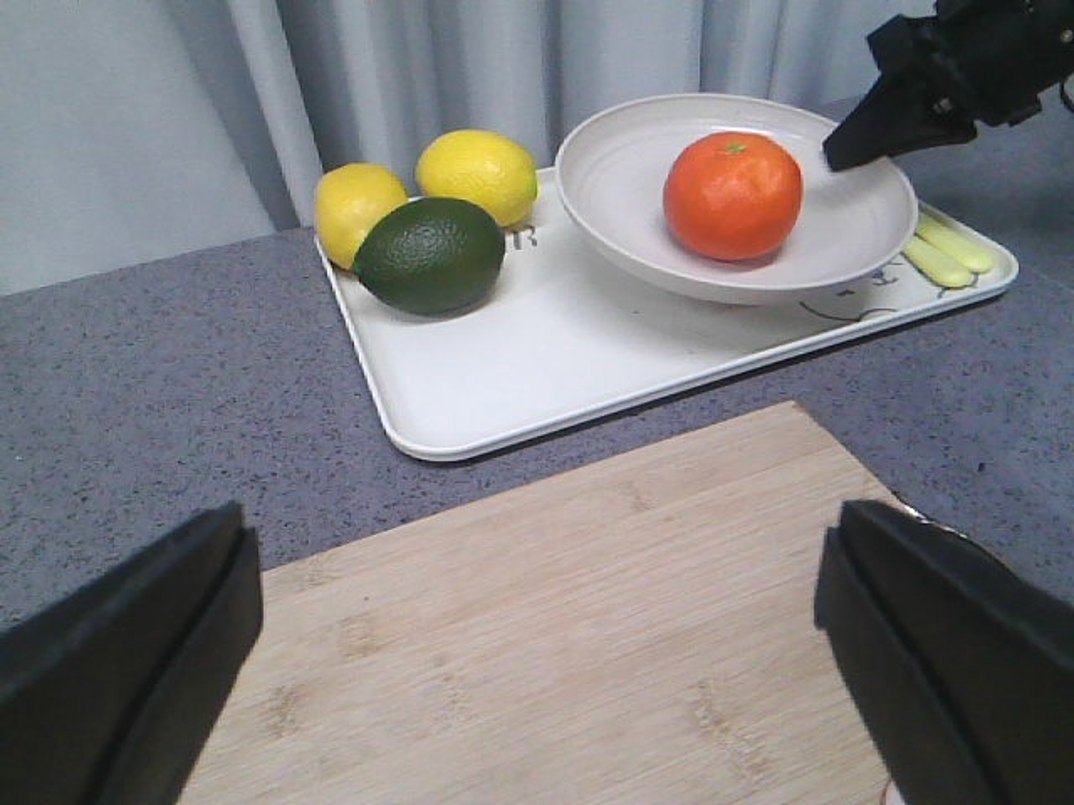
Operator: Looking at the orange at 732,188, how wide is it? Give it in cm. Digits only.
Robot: 7.3
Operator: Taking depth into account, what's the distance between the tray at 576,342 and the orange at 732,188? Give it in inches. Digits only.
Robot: 4.5
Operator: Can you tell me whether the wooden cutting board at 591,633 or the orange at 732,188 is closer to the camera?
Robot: wooden cutting board
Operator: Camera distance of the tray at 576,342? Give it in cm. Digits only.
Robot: 45.5
